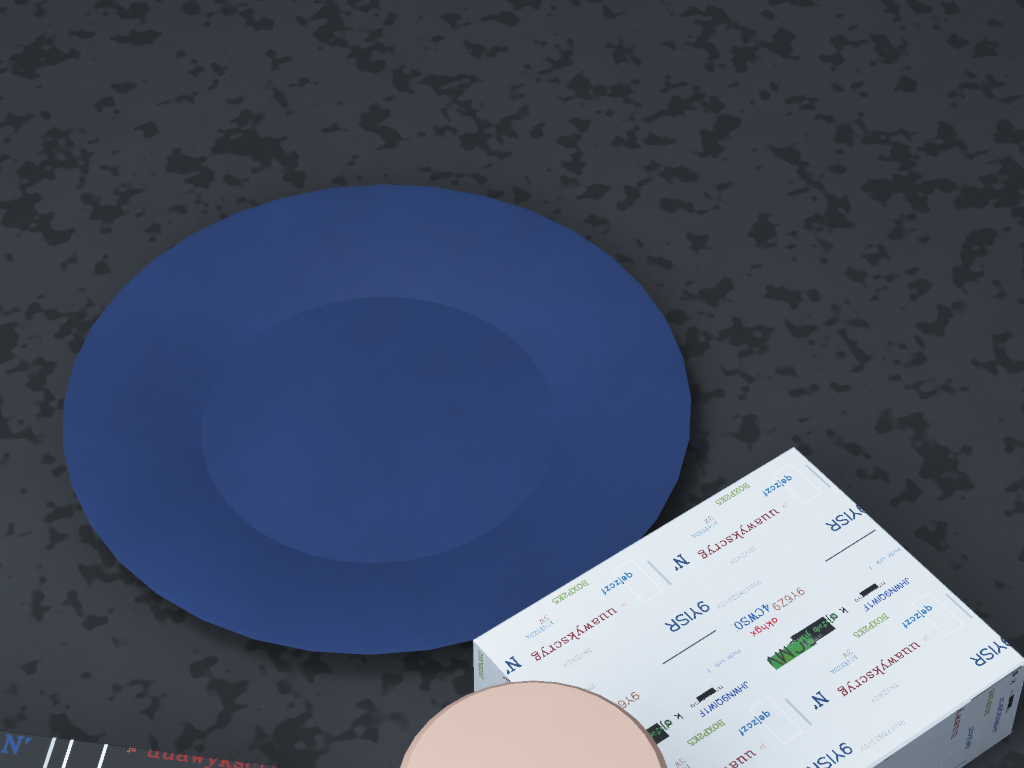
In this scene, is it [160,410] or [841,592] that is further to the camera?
[160,410]

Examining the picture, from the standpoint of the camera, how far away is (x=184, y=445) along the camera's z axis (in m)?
0.849

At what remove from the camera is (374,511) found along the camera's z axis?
833 mm

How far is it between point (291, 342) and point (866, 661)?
0.239m

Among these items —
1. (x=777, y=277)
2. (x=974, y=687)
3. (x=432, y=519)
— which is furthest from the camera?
(x=777, y=277)

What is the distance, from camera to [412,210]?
0.911m

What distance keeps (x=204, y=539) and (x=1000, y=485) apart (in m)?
0.257

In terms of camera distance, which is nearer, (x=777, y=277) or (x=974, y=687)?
(x=974, y=687)

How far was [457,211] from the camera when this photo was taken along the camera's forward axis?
910mm

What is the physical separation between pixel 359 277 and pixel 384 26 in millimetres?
142

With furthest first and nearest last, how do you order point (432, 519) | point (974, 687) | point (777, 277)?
point (777, 277)
point (432, 519)
point (974, 687)

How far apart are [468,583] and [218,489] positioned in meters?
0.092

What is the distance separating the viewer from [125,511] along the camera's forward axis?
821 mm

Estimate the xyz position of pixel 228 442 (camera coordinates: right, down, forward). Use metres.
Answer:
(-0.093, 0.019, 0.853)

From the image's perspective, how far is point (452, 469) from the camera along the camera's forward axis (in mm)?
845

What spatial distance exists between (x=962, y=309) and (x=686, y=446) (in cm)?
12.6

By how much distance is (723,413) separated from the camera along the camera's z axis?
866 millimetres

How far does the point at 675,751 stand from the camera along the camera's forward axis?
2.398 feet

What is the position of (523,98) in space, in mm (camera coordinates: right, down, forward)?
(4, -106, 971)

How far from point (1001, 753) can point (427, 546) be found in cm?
18.8

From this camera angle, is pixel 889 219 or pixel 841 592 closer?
pixel 841 592

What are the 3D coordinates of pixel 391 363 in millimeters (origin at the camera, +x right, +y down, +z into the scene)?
(-40, -7, 876)

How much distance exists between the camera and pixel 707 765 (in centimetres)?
72.8
